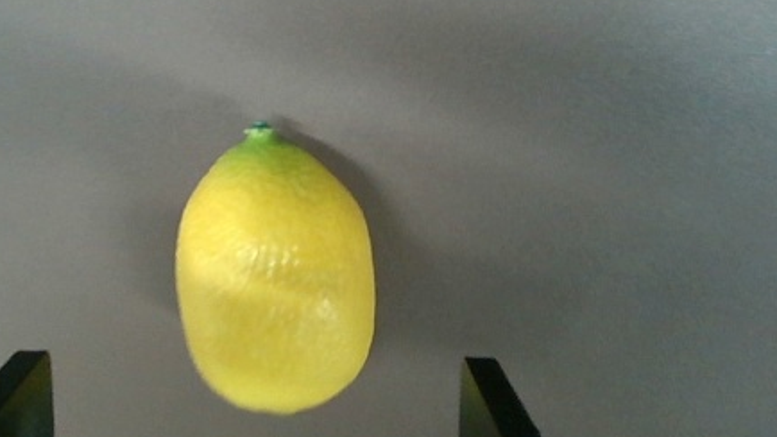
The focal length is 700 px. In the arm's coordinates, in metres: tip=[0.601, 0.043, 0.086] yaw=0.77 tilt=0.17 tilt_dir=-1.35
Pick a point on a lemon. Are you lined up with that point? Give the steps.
Lemon: at (274, 271)
Going straight down, the gripper lands at: (273, 324)
Error right in the image ≈ 0.000 m
Error up in the image ≈ 0.014 m
Image right, in the arm's axes = (cos(yaw), sin(yaw)) = (cos(0.77), sin(0.77)) = (0.718, 0.696)
Image up, in the arm's axes = (-sin(yaw), cos(yaw)) = (-0.696, 0.718)
Move = error right × image right + error up × image up = 0.000 × (0.718, 0.696) + 0.014 × (-0.696, 0.718) = (-0.010, 0.010) m
New position = tip + move = (0.601, 0.043) + (-0.010, 0.010) = (0.591, 0.053) m
Distance to move = √((-0.010)² + 0.010²) = 0.014 m
Lined up (within 0.02 m)? 0.014 < 0.02, so yes
